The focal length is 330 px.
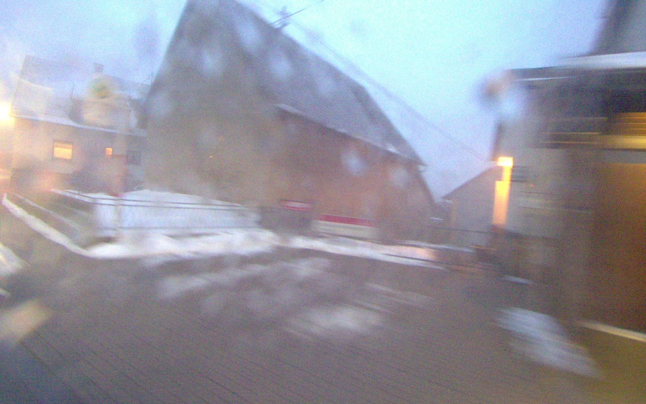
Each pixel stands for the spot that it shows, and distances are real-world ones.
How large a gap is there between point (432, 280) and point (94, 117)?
6979mm

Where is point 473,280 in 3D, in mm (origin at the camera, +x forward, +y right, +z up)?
(7220, 3239, -1445)

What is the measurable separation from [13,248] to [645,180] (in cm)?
1006

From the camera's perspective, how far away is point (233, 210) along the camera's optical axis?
35.4 ft

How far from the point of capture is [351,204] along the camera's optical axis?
918 cm

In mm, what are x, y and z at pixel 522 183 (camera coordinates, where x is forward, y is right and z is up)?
(7773, 4640, 606)

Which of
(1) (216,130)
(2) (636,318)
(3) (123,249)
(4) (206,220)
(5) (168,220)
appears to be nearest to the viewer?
(2) (636,318)

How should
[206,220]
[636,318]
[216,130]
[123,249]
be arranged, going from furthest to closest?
[216,130], [206,220], [123,249], [636,318]

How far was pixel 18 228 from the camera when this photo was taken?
8.01 metres

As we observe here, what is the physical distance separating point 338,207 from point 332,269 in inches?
65.0

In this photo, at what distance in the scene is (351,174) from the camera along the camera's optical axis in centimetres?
912

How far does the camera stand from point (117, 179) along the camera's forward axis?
6081 millimetres

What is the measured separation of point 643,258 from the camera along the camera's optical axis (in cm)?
434

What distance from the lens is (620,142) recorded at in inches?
119

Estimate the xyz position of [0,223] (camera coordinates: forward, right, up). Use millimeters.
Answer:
(8496, -8303, -294)

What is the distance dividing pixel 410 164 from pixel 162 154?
13.4m

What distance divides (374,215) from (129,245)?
575cm

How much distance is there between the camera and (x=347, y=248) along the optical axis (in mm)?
9132

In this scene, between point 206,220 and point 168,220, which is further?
point 206,220

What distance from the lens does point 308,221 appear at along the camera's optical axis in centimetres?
945

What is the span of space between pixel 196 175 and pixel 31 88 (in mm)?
19285

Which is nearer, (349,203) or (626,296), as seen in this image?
(626,296)

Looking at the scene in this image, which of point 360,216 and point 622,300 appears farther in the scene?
point 360,216
